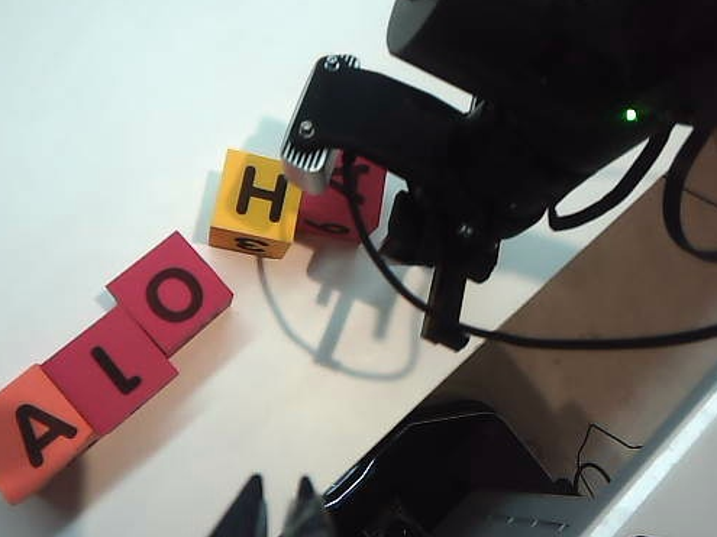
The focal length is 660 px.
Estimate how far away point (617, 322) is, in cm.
135.3
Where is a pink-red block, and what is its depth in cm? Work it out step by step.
Pixel: (168, 291)
Edges: (141, 258), (202, 328)
Size in pixels = √((202 − 141)² + (328 − 258)²) = 93 px
Real size ≈ 5.3 cm
Depth = focal length × real size / size in pixels = 660 × 5.3 / 93 = 37.6 cm
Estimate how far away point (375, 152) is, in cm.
31.1
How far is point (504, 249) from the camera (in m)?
0.481
